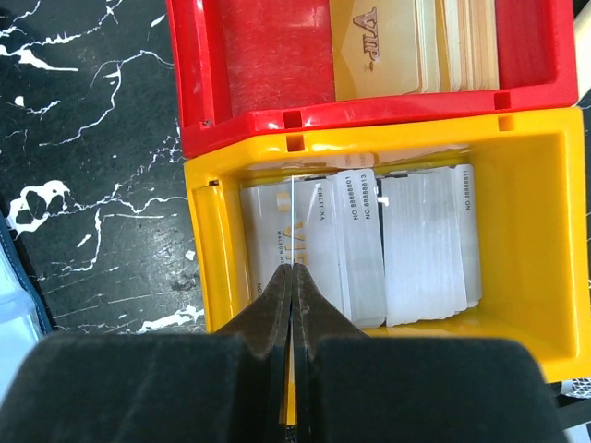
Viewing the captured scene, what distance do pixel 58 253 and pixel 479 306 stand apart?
0.857 ft

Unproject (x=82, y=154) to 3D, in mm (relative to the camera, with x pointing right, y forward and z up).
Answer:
(-129, 218, 43)

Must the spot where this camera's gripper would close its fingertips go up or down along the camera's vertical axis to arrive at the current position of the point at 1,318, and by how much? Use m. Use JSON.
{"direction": "down", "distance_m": 0.035}

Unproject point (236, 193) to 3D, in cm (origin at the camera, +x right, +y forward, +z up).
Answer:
(-3.3, 20.5, 1.8)

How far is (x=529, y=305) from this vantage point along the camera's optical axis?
182 millimetres

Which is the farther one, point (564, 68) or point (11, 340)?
point (11, 340)

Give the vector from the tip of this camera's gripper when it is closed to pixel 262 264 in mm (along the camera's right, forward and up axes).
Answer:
(-18, 64, -3)

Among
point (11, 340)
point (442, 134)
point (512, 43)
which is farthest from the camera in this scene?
point (11, 340)

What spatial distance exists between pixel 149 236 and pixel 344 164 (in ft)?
0.42

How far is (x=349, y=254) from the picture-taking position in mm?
207

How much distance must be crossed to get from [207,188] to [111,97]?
0.320 feet

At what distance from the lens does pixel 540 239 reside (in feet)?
0.56

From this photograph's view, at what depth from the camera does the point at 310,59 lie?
21.9cm

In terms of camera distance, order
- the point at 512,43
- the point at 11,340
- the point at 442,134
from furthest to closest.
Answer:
1. the point at 11,340
2. the point at 512,43
3. the point at 442,134

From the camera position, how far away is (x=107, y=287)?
222 mm

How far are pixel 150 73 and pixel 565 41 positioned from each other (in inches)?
8.39

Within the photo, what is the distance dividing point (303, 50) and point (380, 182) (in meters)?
0.09

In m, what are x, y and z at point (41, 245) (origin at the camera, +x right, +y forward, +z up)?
(-0.156, 0.219, -0.013)

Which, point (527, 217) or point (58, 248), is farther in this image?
point (58, 248)

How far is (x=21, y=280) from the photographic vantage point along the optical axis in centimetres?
21.4

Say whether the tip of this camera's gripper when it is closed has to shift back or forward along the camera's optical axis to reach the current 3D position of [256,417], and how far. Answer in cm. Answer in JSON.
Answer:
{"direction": "back", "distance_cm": 9.8}

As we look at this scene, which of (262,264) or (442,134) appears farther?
(262,264)

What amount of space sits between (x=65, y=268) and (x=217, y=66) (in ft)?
0.50

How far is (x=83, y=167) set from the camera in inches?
8.59

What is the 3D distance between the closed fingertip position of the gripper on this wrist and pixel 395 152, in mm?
71

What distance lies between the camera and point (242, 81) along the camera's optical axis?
218 mm

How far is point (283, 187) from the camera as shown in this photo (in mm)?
208
